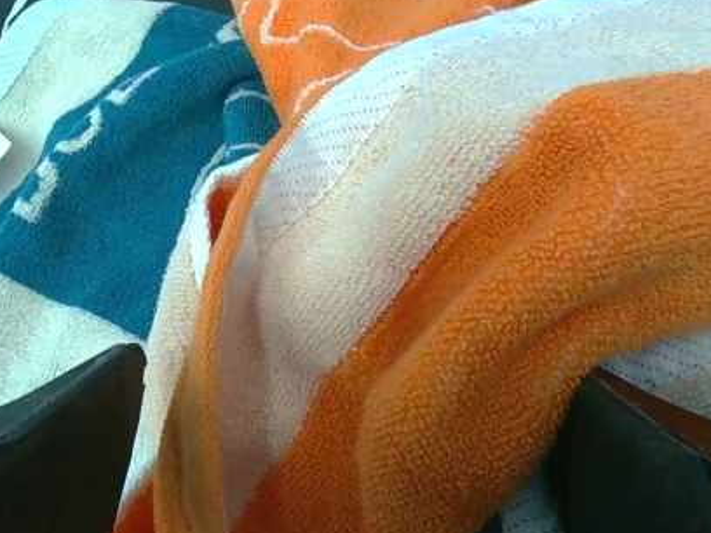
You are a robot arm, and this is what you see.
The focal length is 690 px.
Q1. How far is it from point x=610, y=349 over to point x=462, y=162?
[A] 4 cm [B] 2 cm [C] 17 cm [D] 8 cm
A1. [A] 4 cm

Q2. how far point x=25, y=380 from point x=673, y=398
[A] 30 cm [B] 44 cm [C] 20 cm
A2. [C] 20 cm

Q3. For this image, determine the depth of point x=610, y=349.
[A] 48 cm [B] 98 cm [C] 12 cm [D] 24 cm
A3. [C] 12 cm

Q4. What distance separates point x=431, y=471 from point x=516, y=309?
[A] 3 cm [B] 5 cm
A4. [A] 3 cm

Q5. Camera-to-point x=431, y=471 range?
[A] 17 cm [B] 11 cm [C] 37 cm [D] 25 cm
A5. [B] 11 cm

